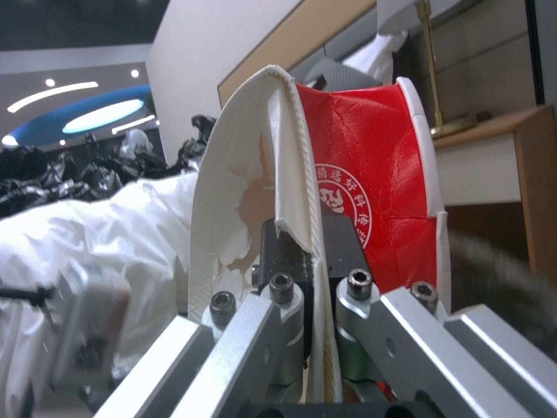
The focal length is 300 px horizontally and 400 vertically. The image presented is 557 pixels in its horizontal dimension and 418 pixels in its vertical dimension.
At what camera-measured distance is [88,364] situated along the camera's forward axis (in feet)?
1.617

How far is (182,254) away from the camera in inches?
23.47

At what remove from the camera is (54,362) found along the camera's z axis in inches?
17.66

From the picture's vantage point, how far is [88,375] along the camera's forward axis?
496 mm

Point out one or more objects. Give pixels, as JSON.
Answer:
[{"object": "packet", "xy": [361, 188]}]
